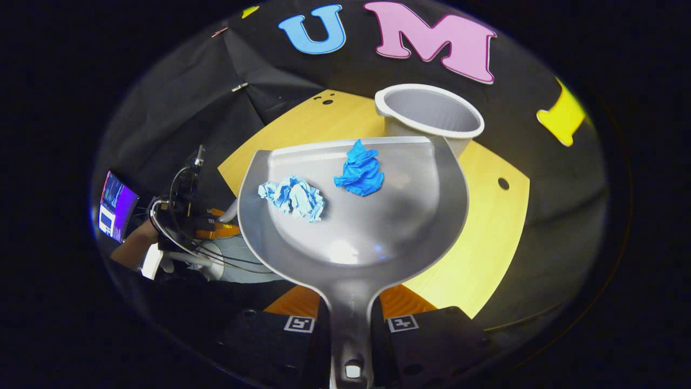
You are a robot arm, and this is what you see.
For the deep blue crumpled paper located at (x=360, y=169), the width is 4.3cm.
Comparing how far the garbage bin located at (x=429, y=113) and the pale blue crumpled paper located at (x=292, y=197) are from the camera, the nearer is the pale blue crumpled paper.
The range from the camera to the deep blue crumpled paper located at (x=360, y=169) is 16.6cm.
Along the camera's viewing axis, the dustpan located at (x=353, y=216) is 16.3cm out.
